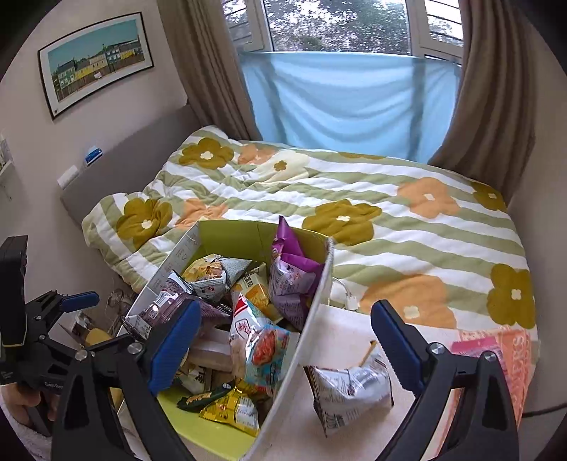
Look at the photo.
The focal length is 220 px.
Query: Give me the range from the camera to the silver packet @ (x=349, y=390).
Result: ~19.9 cm
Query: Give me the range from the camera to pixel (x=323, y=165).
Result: ~100.1 cm
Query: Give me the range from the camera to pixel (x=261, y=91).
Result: ~121.4 cm
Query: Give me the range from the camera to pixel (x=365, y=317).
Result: ~33.8 cm
